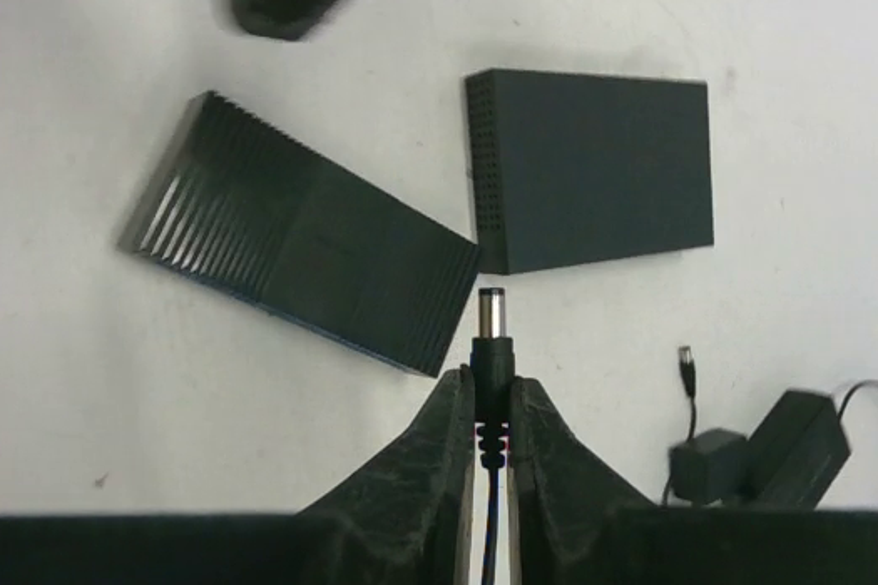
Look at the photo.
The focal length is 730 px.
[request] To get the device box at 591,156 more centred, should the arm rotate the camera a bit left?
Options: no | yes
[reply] no
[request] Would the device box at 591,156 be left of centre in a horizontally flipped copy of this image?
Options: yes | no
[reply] yes
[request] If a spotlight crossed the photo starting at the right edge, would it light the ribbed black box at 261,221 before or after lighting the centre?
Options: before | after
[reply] after
